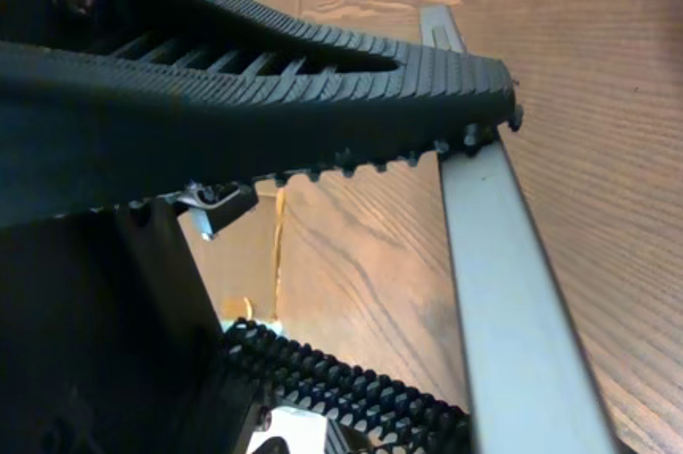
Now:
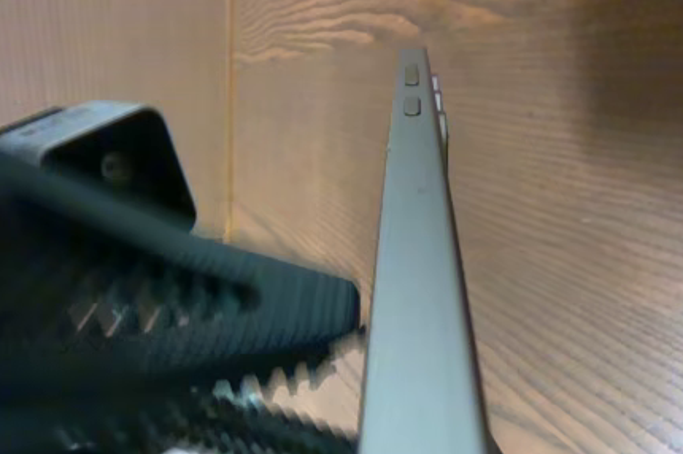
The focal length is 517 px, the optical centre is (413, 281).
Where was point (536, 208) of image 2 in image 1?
[631, 189]
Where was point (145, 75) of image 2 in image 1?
hidden
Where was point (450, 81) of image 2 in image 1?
[543, 49]
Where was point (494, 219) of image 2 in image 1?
[581, 198]
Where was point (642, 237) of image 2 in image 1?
out of view
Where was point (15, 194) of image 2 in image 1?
moved
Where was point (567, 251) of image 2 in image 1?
[663, 237]
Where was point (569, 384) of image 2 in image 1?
[649, 375]
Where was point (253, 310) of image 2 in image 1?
on the gripper
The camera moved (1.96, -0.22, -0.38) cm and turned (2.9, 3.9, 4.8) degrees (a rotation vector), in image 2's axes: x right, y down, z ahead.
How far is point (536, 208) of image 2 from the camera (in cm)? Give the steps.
Same point in image 1: (631, 189)
Lens distortion: small
With the camera's turn undone = (631, 189) rotated by (-2.9, -3.9, -4.8) degrees = (582, 202)
Parallax in x = 582 − 536 = 46 px
Pixels from centre = 582 − 413 = 169 px
Depth = (focal length × move right − pixels from centre × move ahead) ÷ parallax = (517 × 1.96 − 169 × (-0.38)) ÷ 46 = (1013.32 − (-64.22)) ÷ 46 = 1077.54 ÷ 46 = 23.4 cm
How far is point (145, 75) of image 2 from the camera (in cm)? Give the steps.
Same point in image 1: hidden, so can't triangulate
Depth by eye ≈ 67.1 cm
